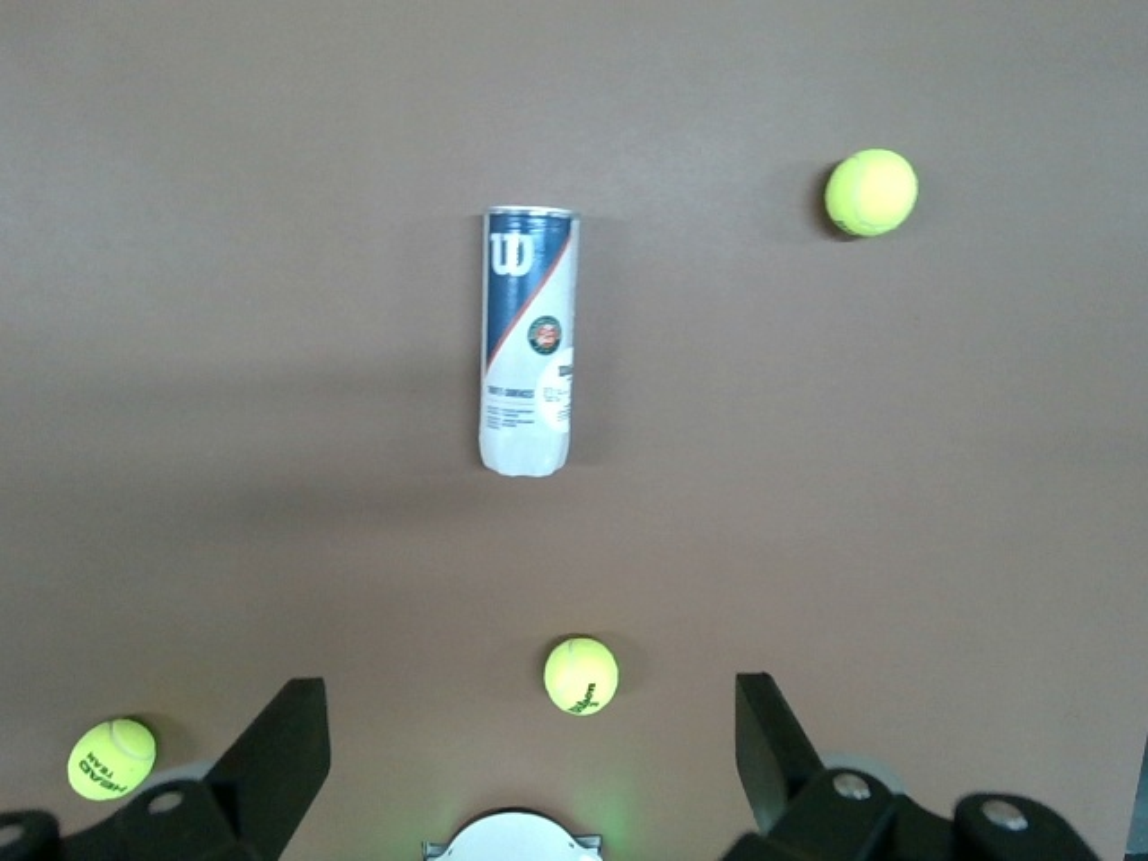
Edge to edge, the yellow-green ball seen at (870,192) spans 67 millimetres.
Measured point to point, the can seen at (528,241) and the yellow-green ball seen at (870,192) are 264 millimetres apart.
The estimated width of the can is 70 millimetres.
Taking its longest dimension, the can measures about 205 millimetres.
